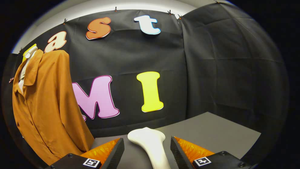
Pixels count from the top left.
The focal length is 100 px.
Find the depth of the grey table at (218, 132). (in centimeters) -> 22.6
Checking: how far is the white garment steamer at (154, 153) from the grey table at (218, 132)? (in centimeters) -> 22.8
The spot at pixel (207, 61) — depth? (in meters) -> 0.726
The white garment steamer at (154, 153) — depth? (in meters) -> 0.149
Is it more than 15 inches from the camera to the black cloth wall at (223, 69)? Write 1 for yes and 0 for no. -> 1
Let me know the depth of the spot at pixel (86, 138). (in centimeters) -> 21.7
